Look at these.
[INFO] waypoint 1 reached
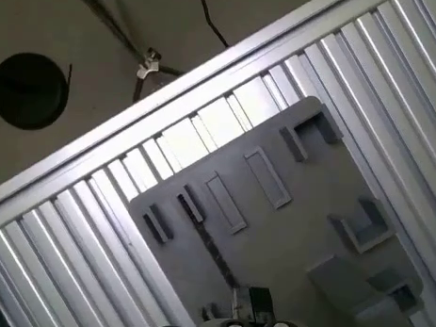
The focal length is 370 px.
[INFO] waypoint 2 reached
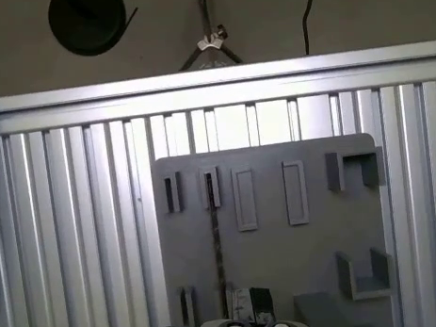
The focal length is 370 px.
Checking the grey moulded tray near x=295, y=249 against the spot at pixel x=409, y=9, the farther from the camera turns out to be the spot at pixel x=409, y=9.
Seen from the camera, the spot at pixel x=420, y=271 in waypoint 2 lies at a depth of 346 millimetres.
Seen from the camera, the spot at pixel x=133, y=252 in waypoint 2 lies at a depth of 354 millimetres.
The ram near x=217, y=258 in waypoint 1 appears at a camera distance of 346 millimetres.
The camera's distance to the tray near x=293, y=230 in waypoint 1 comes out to 346 millimetres.
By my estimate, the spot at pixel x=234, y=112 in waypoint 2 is 355 millimetres from the camera.
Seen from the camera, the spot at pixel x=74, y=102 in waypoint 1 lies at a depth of 1173 millimetres.
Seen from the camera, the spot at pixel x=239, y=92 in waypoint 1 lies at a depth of 359 millimetres.
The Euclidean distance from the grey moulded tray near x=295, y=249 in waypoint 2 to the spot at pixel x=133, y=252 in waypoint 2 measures 153 millimetres.
